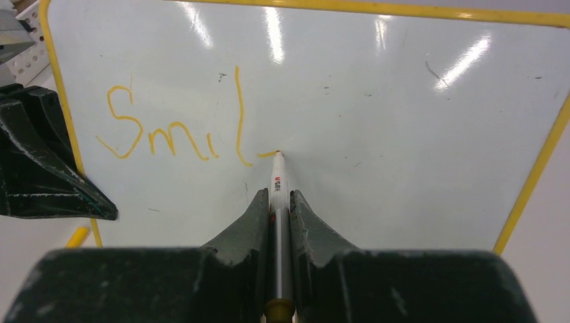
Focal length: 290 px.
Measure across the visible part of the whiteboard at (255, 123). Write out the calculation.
True size ≈ 34.9 cm
Edges: (72, 122), (551, 127)
Size in the image = √((551 - 72)² + (127 - 122)²) = 479 px
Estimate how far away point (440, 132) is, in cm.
19.0
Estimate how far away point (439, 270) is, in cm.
3.3
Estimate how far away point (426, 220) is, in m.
0.213
